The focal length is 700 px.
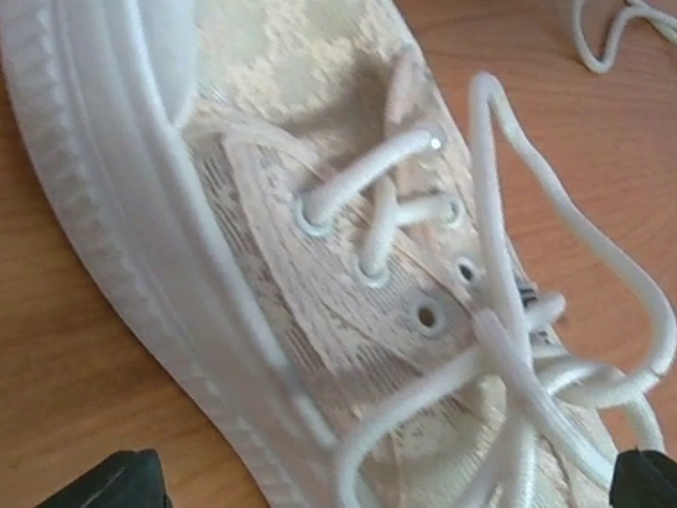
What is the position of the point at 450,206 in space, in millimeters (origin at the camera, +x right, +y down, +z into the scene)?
(26, -11, 160)

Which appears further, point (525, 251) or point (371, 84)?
point (525, 251)

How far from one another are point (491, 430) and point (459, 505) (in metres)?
0.02

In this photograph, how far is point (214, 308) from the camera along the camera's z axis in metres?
0.13

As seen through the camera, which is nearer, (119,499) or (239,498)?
(119,499)

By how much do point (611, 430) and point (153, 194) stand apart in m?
0.20

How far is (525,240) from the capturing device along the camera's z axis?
26.1 cm

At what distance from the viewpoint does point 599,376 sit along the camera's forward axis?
0.14 metres

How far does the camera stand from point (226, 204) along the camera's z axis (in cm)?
13.0

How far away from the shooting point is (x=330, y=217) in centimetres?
13.7

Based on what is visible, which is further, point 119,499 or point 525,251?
point 525,251

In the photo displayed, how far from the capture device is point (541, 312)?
0.516ft

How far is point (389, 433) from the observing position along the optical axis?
0.424 ft

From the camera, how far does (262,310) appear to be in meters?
0.13

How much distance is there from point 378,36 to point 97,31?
2.65 inches

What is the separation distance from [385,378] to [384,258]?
24 mm

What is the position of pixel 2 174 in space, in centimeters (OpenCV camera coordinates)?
(-7.1, -1.7, 15.3)

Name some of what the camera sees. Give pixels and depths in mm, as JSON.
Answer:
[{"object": "shoe", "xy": [264, 133], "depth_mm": 135}]
